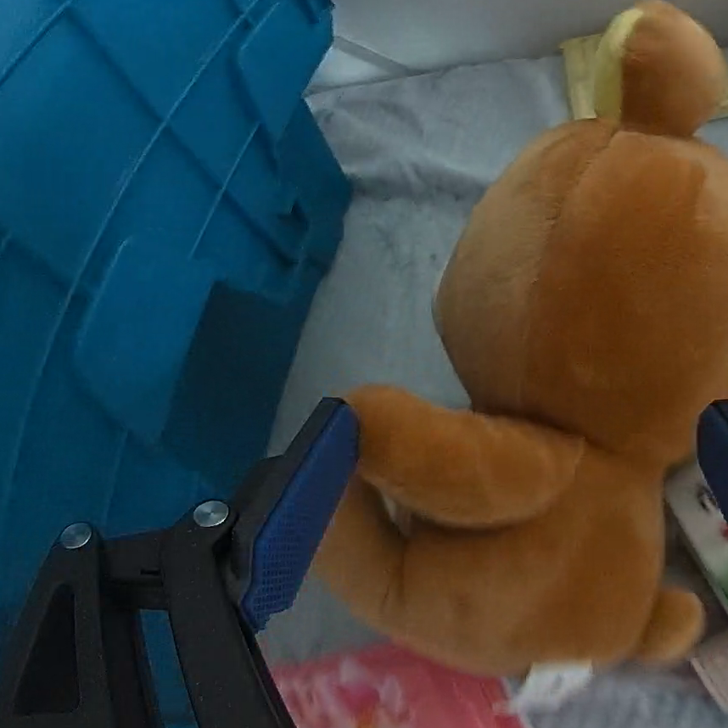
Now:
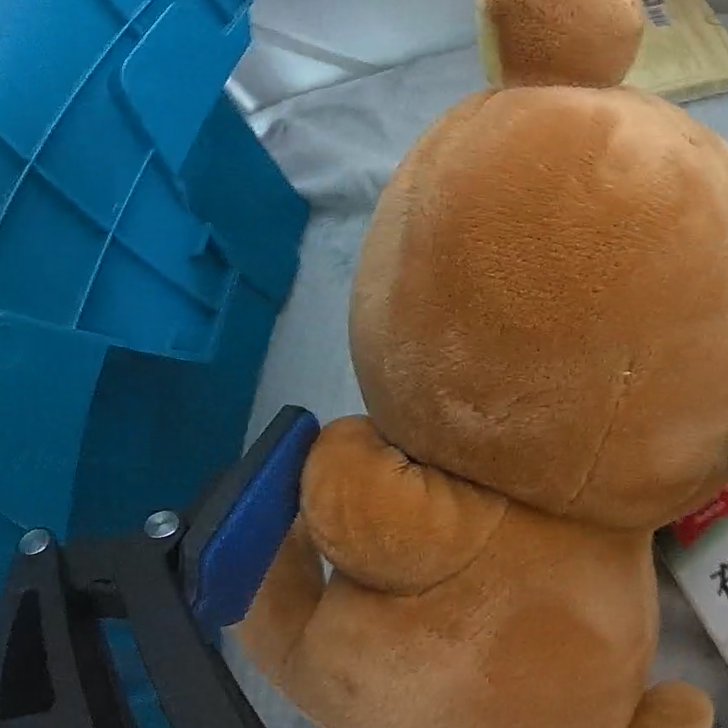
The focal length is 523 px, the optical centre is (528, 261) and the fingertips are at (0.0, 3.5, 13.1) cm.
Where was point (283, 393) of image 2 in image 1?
[325, 346]
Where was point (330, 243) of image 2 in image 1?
[370, 221]
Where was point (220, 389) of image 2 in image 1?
[286, 329]
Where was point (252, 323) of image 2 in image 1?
[301, 283]
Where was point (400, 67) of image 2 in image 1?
[436, 73]
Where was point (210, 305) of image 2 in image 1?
[290, 257]
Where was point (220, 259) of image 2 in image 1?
[301, 220]
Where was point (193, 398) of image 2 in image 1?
[271, 332]
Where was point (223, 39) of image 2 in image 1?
[313, 37]
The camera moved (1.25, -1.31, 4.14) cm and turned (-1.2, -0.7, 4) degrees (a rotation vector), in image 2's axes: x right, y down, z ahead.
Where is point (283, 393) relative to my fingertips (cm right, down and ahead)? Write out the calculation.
Same point in image 1: (325, 346)
Lens distortion: too large to triangulate
Estimated depth ≈ 20.6 cm
Right of the camera ≈ -10.7 cm
Down from the camera ≈ 5.8 cm
Offset = (right, down, depth) - fingertips = (-10.7, 5.8, 20.6) - (0.0, 3.5, 13.1) = (-10.7, 2.3, 7.5) cm
Between the fingers? no
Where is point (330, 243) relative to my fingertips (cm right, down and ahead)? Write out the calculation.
Same point in image 1: (370, 221)
Lens distortion: too large to triangulate
Estimated depth ≈ 24.3 cm
Right of the camera ≈ -9.7 cm
Down from the camera ≈ -0.9 cm
Offset = (right, down, depth) - fingertips = (-9.7, -0.9, 24.3) - (0.0, 3.5, 13.1) = (-9.7, -4.4, 11.2) cm
Between the fingers? no
